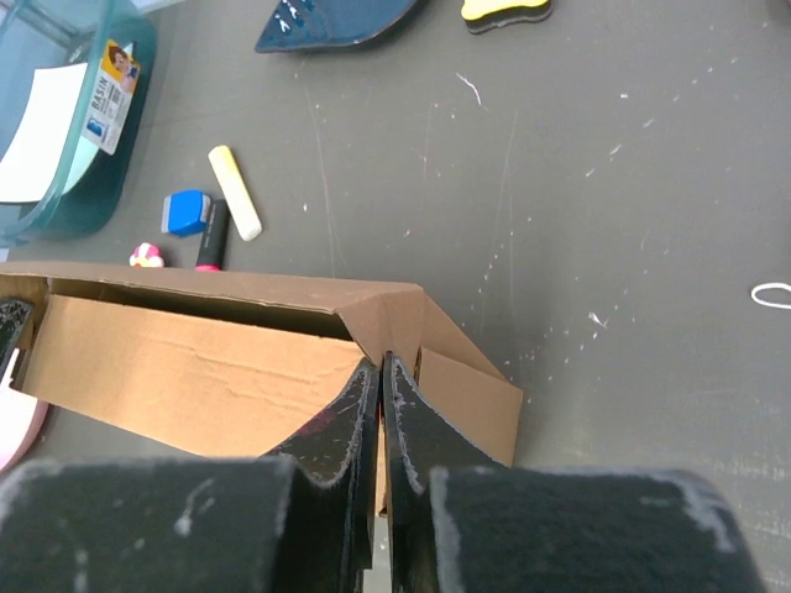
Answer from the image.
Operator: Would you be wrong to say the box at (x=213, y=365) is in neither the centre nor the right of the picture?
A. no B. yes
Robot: A. no
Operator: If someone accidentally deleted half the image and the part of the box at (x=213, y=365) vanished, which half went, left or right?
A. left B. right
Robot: A. left
